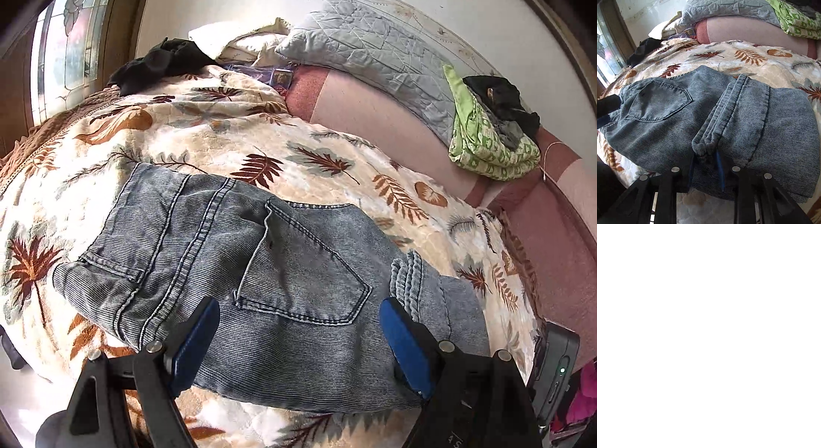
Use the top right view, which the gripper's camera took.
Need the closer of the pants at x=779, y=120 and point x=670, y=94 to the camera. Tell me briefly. The pants at x=779, y=120, I think.
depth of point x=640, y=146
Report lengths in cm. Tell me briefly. 11.2 cm, roughly.
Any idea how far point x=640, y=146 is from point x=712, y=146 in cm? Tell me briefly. Best guess: 9.3 cm.
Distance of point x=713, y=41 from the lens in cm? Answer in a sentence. It's 52.9 cm away.
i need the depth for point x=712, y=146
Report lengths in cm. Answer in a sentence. Its depth is about 11.0 cm.
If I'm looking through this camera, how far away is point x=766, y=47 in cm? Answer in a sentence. It's roughly 39.7 cm from the lens.
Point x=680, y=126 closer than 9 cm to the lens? No
